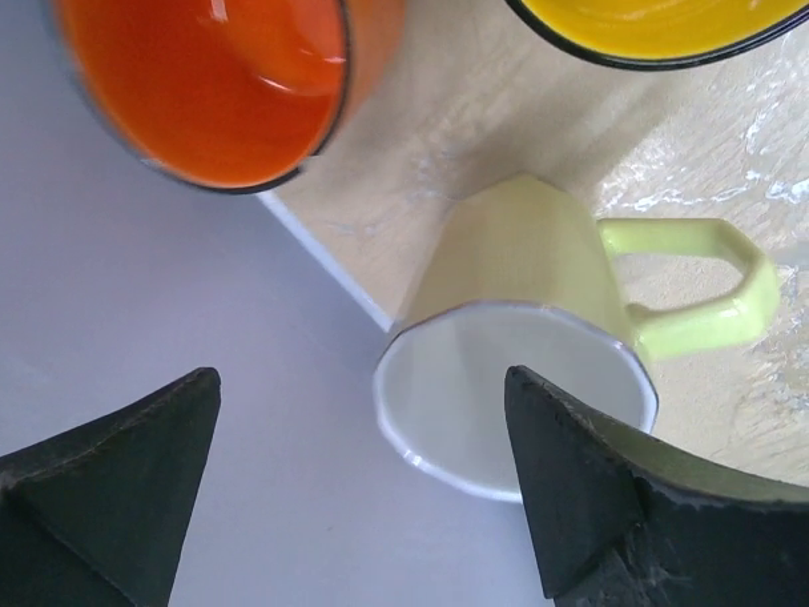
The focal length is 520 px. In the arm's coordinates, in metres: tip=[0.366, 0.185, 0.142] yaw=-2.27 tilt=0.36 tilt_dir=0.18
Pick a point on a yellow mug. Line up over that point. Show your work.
Yellow mug: pixel (518, 288)
Where the gripper would land: (442, 204)
Gap right in the picture ≈ 0.039 m
Gap up in the picture ≈ 0.029 m, ignoring height (the point only appears below the landing spot because of the viewpoint)
Picture right, in the arm's axes = (cos(yaw), sin(yaw)) = (cos(-2.27), sin(-2.27)) = (-0.644, -0.765)
Picture up, in the arm's axes = (-sin(yaw), cos(yaw)) = (0.765, -0.644)
Move = gap right × picture right + gap up × picture up = 0.039 × (-0.644, -0.765) + 0.029 × (0.765, -0.644) = (-0.003, -0.049) m
New position = tip + move = (0.366, 0.185) + (-0.003, -0.049) = (0.363, 0.136) m
Distance to move = √((-0.003)² + (-0.049)²) = 0.049 m
Lined up to begin with (within 0.02 m)? 0.049 ≥ 0.02, so no
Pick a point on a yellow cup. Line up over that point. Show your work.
Yellow cup: pixel (751, 8)
Where the gripper would land: (442, 204)
Gap right in the picture ≈ 0.079 m
Gap up in the picture ≈ 0.093 m
Picture right, in the arm's axes = (cos(yaw), sin(yaw)) = (cos(-2.27), sin(-2.27)) = (-0.644, -0.765)
Picture up, in the arm's axes = (-sin(yaw), cos(yaw)) = (0.765, -0.644)
Move = gap right × picture right + gap up × picture up = 0.079 × (-0.644, -0.765) + 0.093 × (0.765, -0.644) = (0.020, -0.120) m
New position = tip + move = (0.366, 0.185) + (0.020, -0.120) = (0.386, 0.065) m
Distance to move = √(0.020² + (-0.120)²) = 0.122 m
Lined up to begin with (within 0.02 m)? 0.122 ≥ 0.02, so no
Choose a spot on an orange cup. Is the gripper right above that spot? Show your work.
Orange cup: pixel (225, 73)
Where the gripper would land: (442, 204)
Gap right in the picture ≈ -0.083 m
Gap up in the picture ≈ 0.060 m
Picture right, in the arm's axes = (cos(yaw), sin(yaw)) = (cos(-2.27), sin(-2.27)) = (-0.644, -0.765)
Picture up, in the arm's axes = (-sin(yaw), cos(yaw)) = (0.765, -0.644)
Move = gap right × picture right + gap up × picture up = -0.083 × (-0.644, -0.765) + 0.060 × (0.765, -0.644) = (0.099, 0.025) m
New position = tip + move = (0.366, 0.185) + (0.099, 0.025) = (0.465, 0.210) m
Distance to move = √(0.099² + 0.025²) = 0.102 m
Lined up (within 0.02 m)? 0.102 ≥ 0.02, so no
